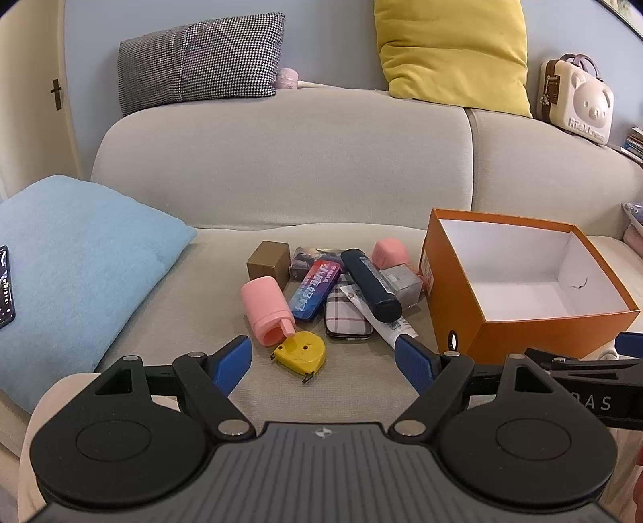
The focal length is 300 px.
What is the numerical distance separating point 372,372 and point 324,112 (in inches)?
17.69

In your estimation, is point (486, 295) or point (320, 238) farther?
point (320, 238)

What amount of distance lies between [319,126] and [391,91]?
6.60 inches

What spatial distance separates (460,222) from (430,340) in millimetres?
145

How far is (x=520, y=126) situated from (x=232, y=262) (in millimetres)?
650

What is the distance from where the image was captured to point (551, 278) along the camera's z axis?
1.220 ft

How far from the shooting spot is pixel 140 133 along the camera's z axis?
0.514m

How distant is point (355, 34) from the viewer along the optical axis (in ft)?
1.820

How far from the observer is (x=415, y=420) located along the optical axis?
6.2 cm

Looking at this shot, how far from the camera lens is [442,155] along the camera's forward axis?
1.670ft

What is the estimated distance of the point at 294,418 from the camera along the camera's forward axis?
0.798ft

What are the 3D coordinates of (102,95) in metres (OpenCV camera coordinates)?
(-0.622, -0.480, 0.546)

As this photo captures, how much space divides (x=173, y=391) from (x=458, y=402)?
0.090 meters

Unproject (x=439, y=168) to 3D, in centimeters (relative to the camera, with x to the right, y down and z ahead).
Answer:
(21.6, -18.7, 51.5)

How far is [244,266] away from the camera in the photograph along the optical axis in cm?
41.5

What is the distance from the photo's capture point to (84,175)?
66.5 cm

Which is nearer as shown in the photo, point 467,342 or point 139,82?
point 467,342

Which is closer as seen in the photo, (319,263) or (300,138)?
(319,263)

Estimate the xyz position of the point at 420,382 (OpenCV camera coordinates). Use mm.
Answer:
(37, 45, 106)

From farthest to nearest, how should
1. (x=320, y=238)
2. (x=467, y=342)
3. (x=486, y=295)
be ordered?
(x=320, y=238)
(x=486, y=295)
(x=467, y=342)

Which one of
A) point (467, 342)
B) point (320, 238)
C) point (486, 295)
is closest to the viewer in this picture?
point (467, 342)

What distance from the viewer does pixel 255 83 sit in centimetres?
51.1

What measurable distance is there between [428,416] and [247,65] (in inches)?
25.98
